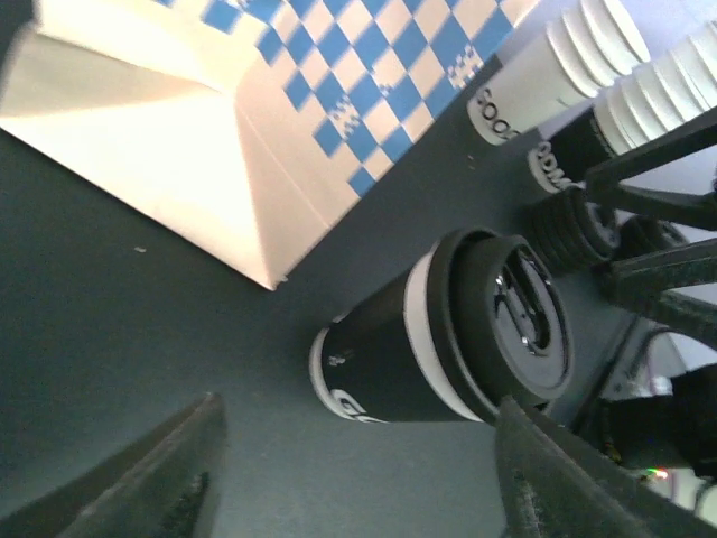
Prompt: Which is farther out, the point at (593,307) or the point at (597,253)?
Response: the point at (593,307)

Prompt: Which is farther out, the point at (438,85) or the point at (111,83)?
Response: the point at (111,83)

Prompt: Which is farther out, the point at (357,469) or the point at (620,126)?
Response: the point at (620,126)

